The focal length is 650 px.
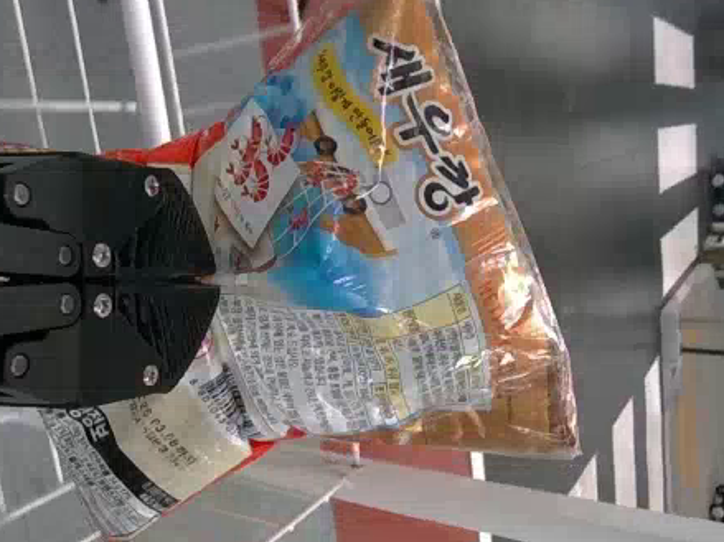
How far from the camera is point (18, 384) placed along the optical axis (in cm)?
12.7

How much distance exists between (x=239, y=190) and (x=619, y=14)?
4.502 m

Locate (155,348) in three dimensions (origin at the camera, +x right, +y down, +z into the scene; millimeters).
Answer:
(-48, 18, 158)

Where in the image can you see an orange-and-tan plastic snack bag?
[391,272]

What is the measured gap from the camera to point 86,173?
0.468ft

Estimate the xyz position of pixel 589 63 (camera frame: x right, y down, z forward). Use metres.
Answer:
(1.304, -1.197, 3.614)

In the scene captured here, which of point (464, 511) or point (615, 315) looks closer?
point (464, 511)

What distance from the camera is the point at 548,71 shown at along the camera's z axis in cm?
317.1

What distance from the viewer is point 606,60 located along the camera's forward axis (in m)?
3.853

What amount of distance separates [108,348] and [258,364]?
7.1 cm

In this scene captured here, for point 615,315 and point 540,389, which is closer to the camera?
point 540,389

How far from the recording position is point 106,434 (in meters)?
0.217

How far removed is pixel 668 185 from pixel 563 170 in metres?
2.291

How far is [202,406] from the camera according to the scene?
0.710ft

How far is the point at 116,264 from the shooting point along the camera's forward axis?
6.02 inches

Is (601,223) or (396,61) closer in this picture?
(396,61)

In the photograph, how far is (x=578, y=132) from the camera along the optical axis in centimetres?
350.1

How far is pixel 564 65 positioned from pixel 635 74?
1339mm
